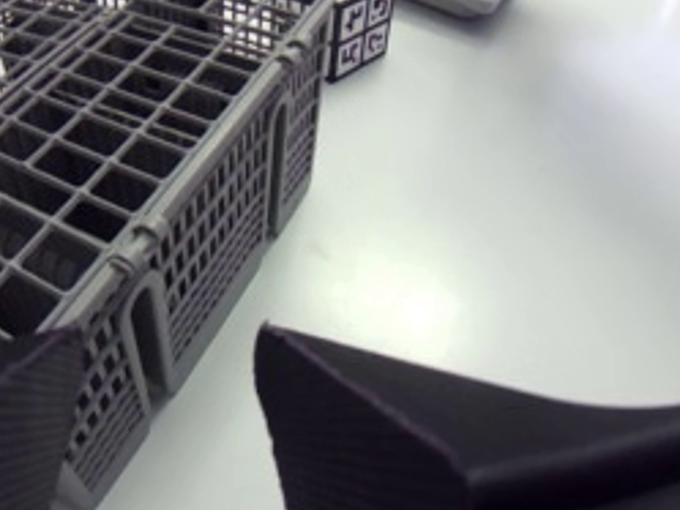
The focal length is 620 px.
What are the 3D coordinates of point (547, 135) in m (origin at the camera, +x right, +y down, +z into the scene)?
(0.142, -0.075, 0.395)

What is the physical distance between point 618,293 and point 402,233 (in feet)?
0.423

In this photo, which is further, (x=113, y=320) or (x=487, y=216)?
(x=487, y=216)

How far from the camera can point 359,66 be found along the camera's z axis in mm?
409

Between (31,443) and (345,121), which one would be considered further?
(345,121)

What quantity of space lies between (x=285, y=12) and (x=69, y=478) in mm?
194

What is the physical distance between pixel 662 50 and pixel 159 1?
47.4cm

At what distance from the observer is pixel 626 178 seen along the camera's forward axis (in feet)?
1.248

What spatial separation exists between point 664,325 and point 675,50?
327 mm

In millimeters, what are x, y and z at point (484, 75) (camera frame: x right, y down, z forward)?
(109, -125, 429)

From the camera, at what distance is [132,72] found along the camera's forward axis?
0.195m

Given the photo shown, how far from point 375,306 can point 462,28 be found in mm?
276

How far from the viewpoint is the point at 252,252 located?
27.5 centimetres

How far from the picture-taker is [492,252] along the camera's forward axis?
328mm

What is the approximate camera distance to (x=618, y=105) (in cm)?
43.2

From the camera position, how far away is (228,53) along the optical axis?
0.213 meters

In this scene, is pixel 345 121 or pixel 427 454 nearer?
pixel 427 454

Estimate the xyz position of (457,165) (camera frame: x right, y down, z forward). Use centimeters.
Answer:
(7.2, -5.2, 36.6)

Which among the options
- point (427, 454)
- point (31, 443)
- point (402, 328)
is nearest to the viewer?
point (427, 454)

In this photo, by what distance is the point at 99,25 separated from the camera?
211 millimetres

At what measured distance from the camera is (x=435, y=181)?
1.163ft

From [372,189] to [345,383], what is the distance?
10.83 inches

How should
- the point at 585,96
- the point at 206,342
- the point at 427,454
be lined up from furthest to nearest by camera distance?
the point at 585,96, the point at 206,342, the point at 427,454
